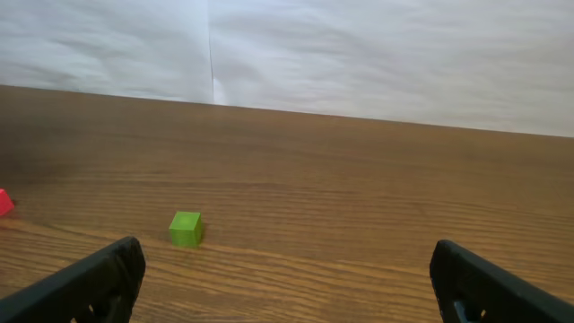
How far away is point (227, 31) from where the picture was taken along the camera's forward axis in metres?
0.573

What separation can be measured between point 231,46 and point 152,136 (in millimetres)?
238

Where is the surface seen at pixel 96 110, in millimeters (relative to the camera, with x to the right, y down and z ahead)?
(-389, -111, 600)

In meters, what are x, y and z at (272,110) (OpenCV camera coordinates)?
(-0.029, -0.117, 0.639)

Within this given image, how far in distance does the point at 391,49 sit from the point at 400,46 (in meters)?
0.017

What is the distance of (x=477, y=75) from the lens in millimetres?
562

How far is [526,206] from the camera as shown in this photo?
1.313ft

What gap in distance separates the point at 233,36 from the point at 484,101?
51.8cm

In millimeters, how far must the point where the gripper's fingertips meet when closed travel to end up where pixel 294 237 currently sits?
240

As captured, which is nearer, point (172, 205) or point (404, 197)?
point (172, 205)

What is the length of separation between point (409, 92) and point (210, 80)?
41.7cm

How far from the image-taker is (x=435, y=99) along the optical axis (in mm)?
597

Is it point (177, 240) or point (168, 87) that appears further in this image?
point (168, 87)

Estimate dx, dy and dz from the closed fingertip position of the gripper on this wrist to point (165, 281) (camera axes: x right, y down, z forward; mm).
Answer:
(-114, 80, 177)

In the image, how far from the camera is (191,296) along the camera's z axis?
0.264 m

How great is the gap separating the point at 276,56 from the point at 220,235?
0.395 meters

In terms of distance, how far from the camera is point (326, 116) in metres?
0.630

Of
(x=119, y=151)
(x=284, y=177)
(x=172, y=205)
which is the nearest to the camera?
(x=172, y=205)

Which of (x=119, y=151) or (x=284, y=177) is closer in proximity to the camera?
(x=284, y=177)

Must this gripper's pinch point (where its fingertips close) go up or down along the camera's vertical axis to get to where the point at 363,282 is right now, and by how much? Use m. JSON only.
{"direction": "down", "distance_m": 0.085}

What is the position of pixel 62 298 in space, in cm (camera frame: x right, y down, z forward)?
(-5.0, 3.0, 6.6)

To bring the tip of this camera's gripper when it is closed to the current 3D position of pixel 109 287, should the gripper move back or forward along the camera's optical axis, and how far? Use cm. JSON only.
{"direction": "back", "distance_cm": 1.9}

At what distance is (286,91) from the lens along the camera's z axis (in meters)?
0.623

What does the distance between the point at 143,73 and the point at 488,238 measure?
2.254ft

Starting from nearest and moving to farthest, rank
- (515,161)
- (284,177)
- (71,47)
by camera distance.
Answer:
(284,177), (515,161), (71,47)

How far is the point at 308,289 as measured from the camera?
27.8 cm

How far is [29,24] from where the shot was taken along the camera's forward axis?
614 millimetres
